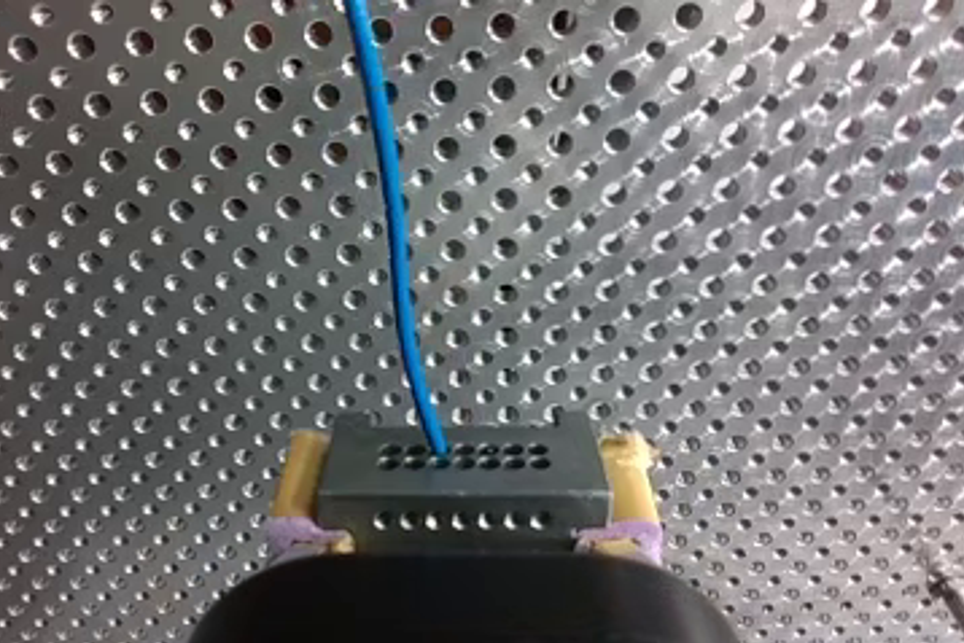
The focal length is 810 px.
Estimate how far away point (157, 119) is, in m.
0.283
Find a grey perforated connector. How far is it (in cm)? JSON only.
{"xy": [461, 472], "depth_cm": 11.7}
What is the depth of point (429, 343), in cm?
33.1
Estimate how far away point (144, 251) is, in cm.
31.4
